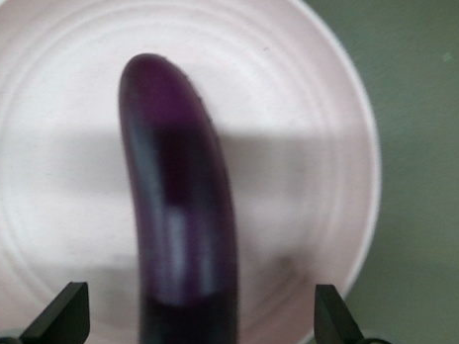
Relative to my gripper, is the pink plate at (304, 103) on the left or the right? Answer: Right, as far as I can tell.
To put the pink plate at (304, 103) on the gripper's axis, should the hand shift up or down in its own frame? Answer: Move up.
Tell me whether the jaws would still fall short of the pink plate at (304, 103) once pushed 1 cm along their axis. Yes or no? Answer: Yes.
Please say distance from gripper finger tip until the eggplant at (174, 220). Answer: The eggplant at (174, 220) is 4.0 cm away.
